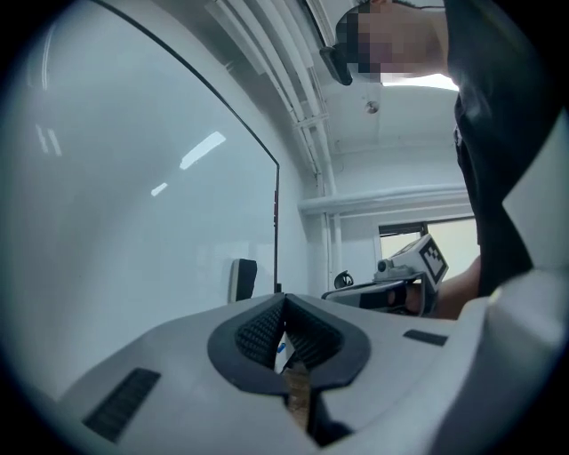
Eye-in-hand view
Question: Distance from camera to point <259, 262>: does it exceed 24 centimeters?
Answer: yep

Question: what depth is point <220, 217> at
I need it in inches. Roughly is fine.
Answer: 13

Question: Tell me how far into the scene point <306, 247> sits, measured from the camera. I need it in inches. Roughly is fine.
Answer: 87

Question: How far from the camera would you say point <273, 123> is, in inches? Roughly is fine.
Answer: 56

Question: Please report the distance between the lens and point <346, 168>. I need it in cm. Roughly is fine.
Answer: 213

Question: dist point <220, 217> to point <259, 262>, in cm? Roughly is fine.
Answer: 21

